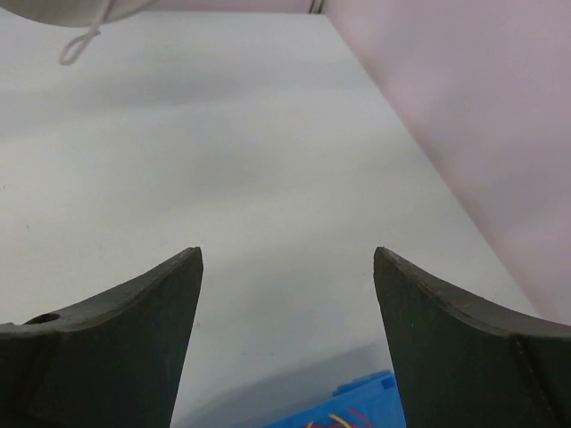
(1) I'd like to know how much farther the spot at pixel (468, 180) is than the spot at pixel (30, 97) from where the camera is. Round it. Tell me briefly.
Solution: I'd say 9 centimetres.
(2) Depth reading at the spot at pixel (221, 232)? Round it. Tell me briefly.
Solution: 44 centimetres or so.
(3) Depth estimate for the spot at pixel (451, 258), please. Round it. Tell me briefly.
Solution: Its depth is about 52 centimetres.
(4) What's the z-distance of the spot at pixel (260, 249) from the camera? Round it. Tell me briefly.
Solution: I'd estimate 44 centimetres.
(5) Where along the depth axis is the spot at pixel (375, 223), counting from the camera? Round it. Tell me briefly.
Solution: Estimated at 51 centimetres.
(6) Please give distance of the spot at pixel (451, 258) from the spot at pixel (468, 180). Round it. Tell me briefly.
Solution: That's roughly 14 centimetres.
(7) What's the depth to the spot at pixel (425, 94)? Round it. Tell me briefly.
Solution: I'd say 60 centimetres.
